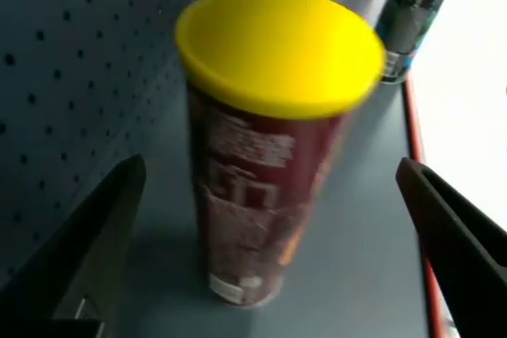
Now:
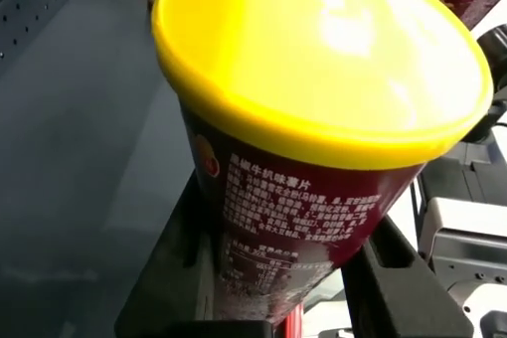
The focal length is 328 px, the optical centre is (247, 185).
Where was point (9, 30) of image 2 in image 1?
[177, 74]
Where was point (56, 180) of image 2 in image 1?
hidden
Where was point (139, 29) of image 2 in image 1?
hidden
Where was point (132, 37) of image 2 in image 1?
hidden
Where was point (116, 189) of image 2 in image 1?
hidden
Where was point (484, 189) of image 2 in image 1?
out of view
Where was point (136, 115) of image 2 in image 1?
hidden
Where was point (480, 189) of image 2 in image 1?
out of view
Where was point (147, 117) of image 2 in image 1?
hidden
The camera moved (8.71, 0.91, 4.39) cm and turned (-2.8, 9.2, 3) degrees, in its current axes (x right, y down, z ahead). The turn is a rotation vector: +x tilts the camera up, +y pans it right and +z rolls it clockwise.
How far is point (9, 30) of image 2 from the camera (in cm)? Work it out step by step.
Same point in image 1: (177, 74)
Lens distortion: small
With the camera's turn undone = (177, 74) rotated by (2.8, -9.2, -3) degrees = (111, 55)
Shift in x = 111 − 9 = 102 px
Pixels from centre = 111 − 247 = -136 px
Depth = (focal length × move right − pixels from centre × move ahead) / shift = (328 × 8.71 − (-136) × 4.39) / 102 = (2856.88 − (-597.04)) / 102 = 3453.92 / 102 = 33.9 cm
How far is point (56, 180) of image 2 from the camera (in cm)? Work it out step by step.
Same point in image 1: hidden, so can't triangulate
Estimated depth ≈ 26.8 cm
